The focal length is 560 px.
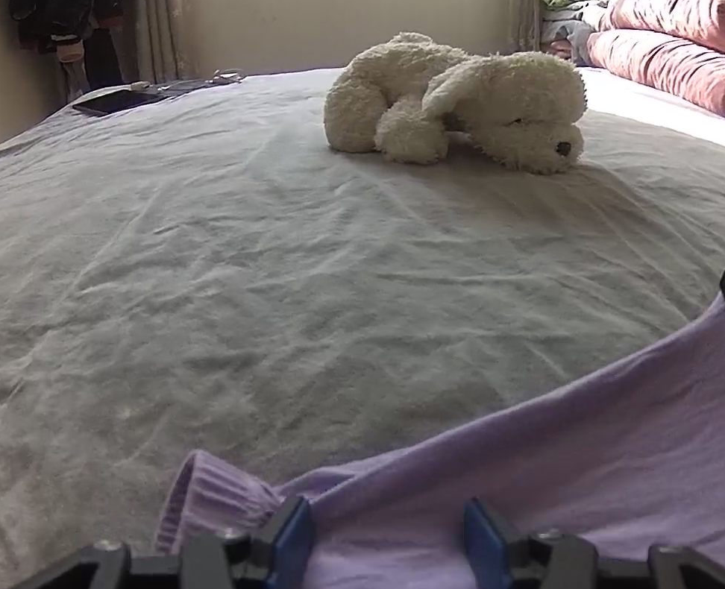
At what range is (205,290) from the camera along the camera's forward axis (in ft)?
1.00

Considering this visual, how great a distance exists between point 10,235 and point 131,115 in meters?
0.70

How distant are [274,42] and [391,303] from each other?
2.40m

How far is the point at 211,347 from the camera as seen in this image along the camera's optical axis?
248 mm

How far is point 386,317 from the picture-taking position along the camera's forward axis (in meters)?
0.26

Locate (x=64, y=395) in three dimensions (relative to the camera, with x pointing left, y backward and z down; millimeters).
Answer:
(136, -226, 41)

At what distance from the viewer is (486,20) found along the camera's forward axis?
2289mm

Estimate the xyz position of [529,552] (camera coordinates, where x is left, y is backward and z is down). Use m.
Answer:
(-0.033, -0.097, 0.049)

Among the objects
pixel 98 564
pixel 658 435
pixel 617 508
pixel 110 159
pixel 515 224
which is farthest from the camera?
pixel 110 159

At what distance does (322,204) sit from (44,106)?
2.31m

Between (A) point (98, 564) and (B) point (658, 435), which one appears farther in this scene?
(B) point (658, 435)

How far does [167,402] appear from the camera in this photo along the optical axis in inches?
8.44

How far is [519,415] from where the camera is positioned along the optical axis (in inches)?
6.75

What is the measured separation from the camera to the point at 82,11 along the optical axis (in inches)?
72.04

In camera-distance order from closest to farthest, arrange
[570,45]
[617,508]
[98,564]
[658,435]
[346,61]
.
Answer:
1. [98,564]
2. [617,508]
3. [658,435]
4. [570,45]
5. [346,61]

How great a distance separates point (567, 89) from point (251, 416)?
1.391 ft

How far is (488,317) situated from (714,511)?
0.469 ft

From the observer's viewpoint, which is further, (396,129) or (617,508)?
(396,129)

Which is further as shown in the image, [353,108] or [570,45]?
[570,45]

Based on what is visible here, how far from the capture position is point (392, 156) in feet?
1.66

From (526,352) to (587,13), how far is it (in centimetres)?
198.1

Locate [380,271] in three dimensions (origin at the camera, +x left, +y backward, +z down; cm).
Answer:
(-0.9, -30.5, -1.2)

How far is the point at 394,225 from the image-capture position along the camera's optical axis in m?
0.37
